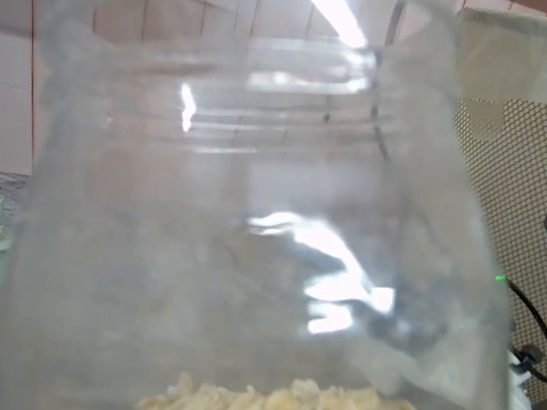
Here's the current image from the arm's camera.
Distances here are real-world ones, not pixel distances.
Input: Tell me the distance between point <14, 4> and point <8, 20>.
Output: 1.7 cm
Input: So how far is point <13, 182> from point <499, 185>?
[A] 49.9 cm
[B] 131.3 cm
[C] 81.0 cm
[D] 30.8 cm
Output: A
Input: How far is it from point <521, 159> over to point <37, 4>?
[A] 71.9 cm
[B] 50.1 cm
Output: B
Input: Report the depth value at point <8, 20>.
[A] 49.1 cm
[B] 172.4 cm
[C] 92.0 cm
Output: A
Input: What's the distance to point <499, 185> from the camera position?
[A] 6.8 cm
[B] 14.7 cm
[C] 31.6 cm
[D] 3.2 cm
Output: C
Input: Measure how much further back point <37, 4> is relative to point <521, 159>.
[A] 9.3 cm
[B] 19.5 cm
Output: B
